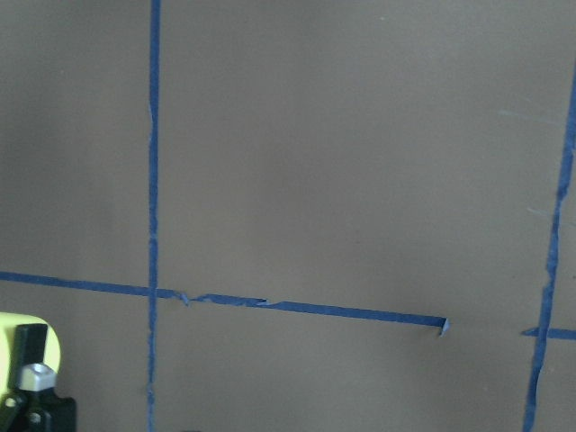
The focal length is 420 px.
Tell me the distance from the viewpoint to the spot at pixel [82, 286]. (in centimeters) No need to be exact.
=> 46 centimeters
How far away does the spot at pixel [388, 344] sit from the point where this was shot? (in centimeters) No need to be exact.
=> 42 centimeters
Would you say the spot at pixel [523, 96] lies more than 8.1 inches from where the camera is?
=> Yes
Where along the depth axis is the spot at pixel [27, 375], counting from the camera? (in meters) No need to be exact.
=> 0.25 meters
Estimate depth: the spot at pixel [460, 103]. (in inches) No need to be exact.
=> 15 inches
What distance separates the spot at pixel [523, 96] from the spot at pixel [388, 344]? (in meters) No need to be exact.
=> 0.27 meters
